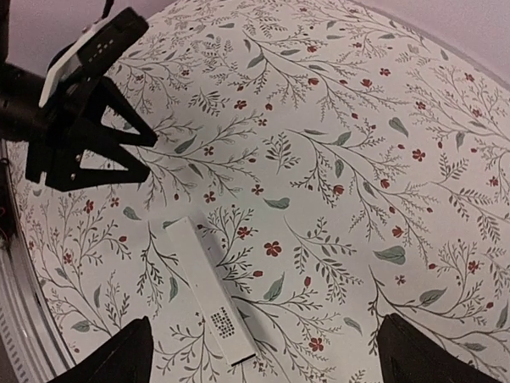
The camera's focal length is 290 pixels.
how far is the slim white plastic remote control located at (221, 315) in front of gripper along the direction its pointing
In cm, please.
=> 10.8
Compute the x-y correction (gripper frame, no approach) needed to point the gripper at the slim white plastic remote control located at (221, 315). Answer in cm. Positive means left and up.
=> [3.6, -11.7]
